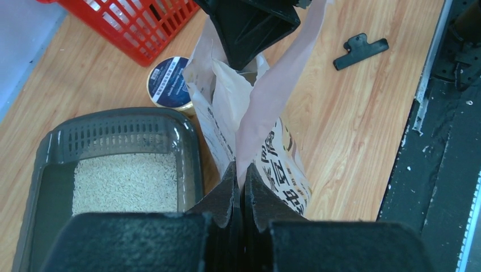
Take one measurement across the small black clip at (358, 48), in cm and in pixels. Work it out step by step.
Actual size ≈ 4.3 cm
Endpoints: (353, 37), (363, 59)
Size in the image = √((363 − 353)² + (59 − 37)²) = 24 px
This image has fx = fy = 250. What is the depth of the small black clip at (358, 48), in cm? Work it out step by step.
Depth = focal length × actual size / size in the image = 250 × 4.3 / 24 = 44.8 cm
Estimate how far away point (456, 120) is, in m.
0.395
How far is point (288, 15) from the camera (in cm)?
16.8
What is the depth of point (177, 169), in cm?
33.9
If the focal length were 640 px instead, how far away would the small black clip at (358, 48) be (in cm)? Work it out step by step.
Depth = focal length × actual size / size in the image = 640 × 4.3 / 24 = 114.7 cm
